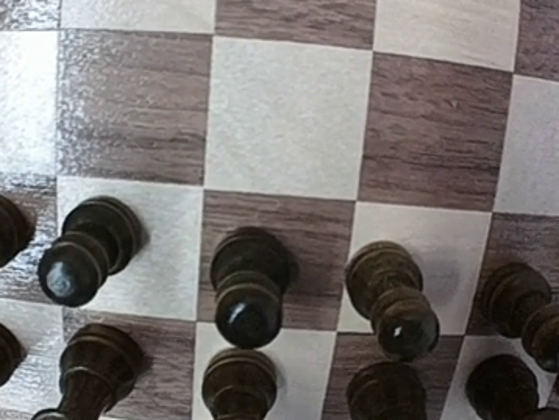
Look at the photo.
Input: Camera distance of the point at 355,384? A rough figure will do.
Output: I'd estimate 12 centimeters.
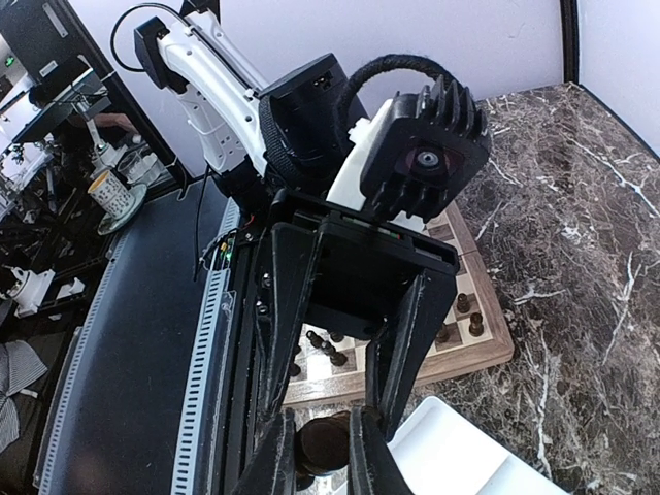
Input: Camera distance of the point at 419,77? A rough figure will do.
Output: I'd estimate 67 centimeters.
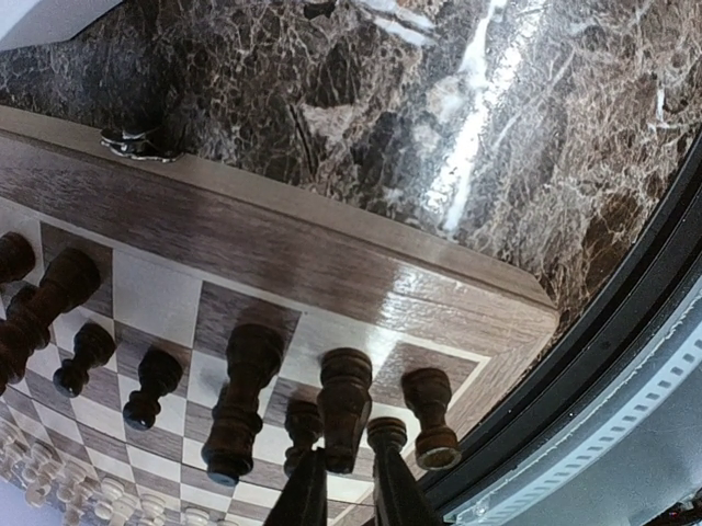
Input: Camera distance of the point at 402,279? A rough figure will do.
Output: I'd estimate 10 centimeters.
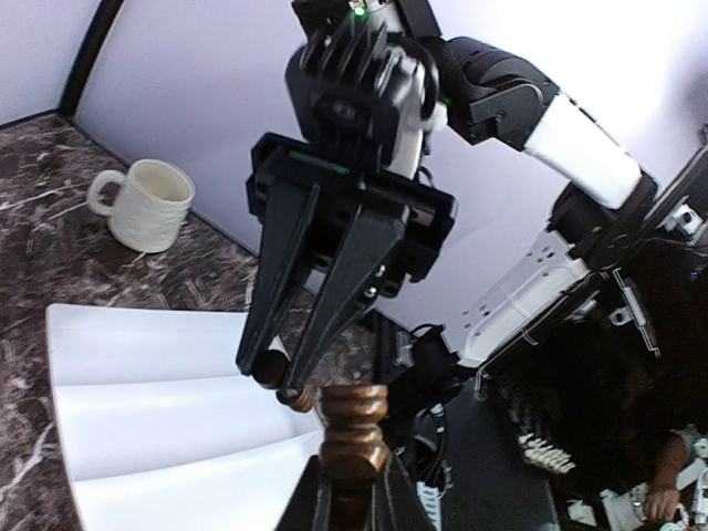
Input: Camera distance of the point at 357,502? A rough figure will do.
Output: I'd estimate 7 centimeters.
